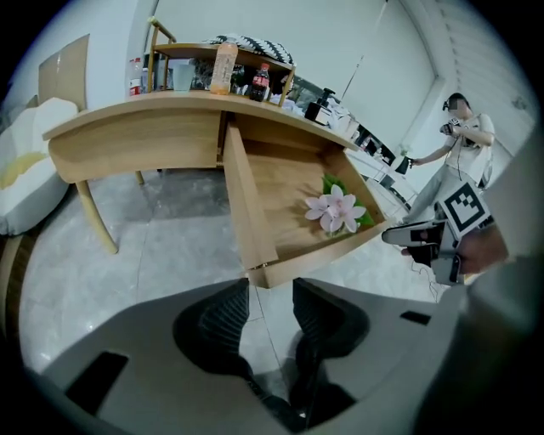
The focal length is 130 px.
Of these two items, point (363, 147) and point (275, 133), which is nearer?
point (275, 133)

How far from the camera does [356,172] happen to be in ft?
1.04

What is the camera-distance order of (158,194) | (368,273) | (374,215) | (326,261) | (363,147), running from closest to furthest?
(326,261)
(374,215)
(158,194)
(368,273)
(363,147)

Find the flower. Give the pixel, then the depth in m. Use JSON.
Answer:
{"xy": [334, 210], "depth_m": 0.223}

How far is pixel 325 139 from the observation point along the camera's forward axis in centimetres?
36.0

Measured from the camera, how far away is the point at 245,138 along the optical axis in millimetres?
293

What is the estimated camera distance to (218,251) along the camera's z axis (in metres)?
0.46

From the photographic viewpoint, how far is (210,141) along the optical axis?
0.689 feet

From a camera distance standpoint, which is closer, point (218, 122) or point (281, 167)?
point (218, 122)

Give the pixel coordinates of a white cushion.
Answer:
[25, 170]

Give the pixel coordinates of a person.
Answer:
(462, 128)

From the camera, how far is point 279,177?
0.27 m

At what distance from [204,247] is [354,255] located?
2.567 feet

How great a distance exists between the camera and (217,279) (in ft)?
1.31

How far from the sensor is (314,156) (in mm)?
385

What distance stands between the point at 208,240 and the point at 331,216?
1.472ft

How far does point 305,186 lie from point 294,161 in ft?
0.28

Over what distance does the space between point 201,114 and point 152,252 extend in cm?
48.4

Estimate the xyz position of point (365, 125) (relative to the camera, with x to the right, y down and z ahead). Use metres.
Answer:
(1.230, -1.192, 1.213)

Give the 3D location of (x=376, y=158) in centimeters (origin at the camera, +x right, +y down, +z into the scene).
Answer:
(171.9, -95.8, 161.3)
